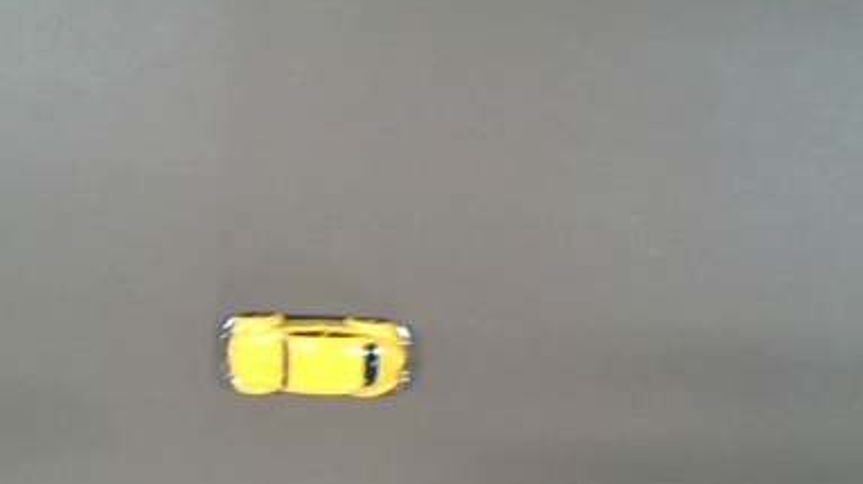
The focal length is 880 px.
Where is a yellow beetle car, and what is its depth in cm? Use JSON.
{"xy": [273, 354], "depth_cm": 50.4}
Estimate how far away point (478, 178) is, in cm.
51.6
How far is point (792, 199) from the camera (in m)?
0.513
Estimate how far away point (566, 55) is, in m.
0.505
